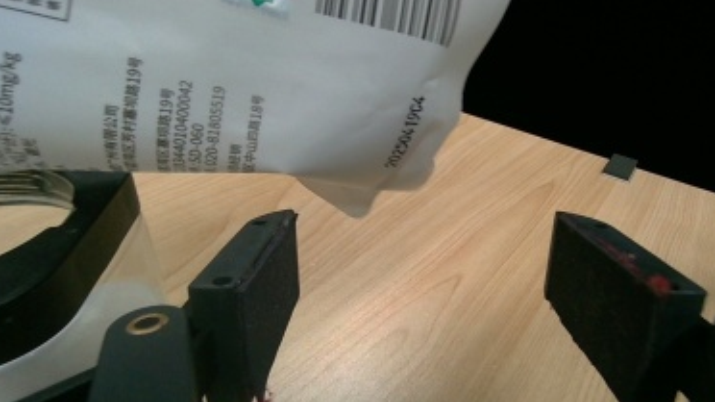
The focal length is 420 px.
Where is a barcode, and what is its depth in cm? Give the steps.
Location: (414, 10)
Edge pixels: (329, 16), (456, 16)
Size in the image = 456 - 329 = 127 px
True size ≈ 2.6 cm
Distance = focal length × true size / size in the image = 420 × 2.6 / 127 = 8.6 cm
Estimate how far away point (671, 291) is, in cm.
6.5
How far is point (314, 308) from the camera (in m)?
0.194
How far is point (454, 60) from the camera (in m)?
0.091
